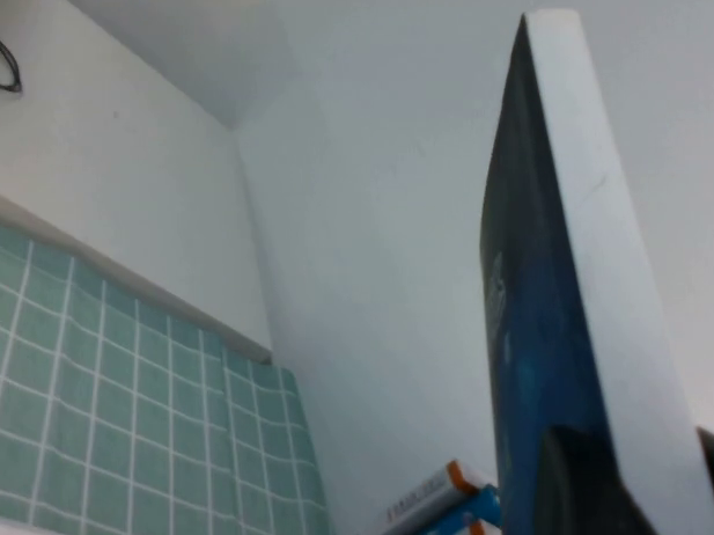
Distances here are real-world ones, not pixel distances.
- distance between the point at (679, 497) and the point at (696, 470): 0.5 centimetres
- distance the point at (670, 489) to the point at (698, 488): 0.4 centimetres
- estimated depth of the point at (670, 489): 9.5 centimetres
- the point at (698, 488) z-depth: 9.5 centimetres
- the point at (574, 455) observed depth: 9.8 centimetres
